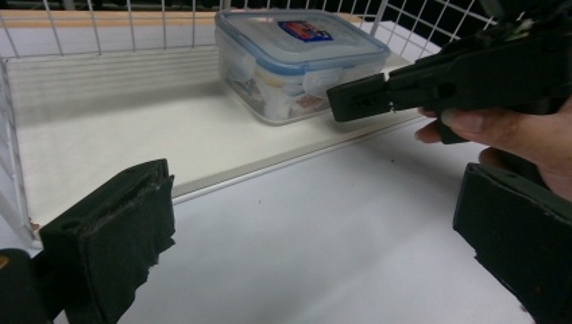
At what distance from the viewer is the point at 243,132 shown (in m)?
0.201

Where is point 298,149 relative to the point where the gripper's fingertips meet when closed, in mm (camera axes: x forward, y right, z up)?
(92, -1, 15)

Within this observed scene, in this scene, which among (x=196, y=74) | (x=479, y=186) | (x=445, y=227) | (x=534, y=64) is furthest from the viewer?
(x=196, y=74)

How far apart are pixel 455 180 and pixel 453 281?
9.7 cm

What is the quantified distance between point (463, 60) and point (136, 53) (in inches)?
9.48

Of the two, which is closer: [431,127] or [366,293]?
[366,293]

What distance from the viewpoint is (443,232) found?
0.631 ft

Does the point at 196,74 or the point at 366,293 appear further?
the point at 196,74

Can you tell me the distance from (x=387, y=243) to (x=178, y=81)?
0.191 meters

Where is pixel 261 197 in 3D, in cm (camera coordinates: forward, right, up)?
(18.1, -1.5, -2.2)

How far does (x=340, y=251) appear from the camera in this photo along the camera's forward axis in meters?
0.165

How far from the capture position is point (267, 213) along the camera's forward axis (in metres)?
0.173

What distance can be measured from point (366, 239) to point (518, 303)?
9.3 cm

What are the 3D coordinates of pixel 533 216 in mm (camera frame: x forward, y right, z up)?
(66, 57, -13)

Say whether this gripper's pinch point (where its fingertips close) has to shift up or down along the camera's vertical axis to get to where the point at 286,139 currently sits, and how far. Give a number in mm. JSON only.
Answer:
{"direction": "up", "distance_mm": 22}

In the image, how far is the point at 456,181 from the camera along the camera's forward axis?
0.774ft

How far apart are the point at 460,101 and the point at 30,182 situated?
219 millimetres

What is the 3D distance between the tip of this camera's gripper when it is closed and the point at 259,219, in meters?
0.067

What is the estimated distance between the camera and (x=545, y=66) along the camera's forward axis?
0.438ft

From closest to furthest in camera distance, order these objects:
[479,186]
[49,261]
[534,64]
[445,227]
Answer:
[49,261] → [479,186] → [534,64] → [445,227]

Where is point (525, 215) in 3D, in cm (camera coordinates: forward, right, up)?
(6.8, 5.6, -1.3)

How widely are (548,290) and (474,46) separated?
15.8cm

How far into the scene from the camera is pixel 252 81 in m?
0.201

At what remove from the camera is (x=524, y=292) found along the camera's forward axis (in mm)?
68

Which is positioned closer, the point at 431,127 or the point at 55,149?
the point at 55,149

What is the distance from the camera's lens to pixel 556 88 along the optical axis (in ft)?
0.444

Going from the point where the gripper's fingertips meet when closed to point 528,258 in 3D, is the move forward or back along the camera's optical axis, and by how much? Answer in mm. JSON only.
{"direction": "back", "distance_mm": 46}
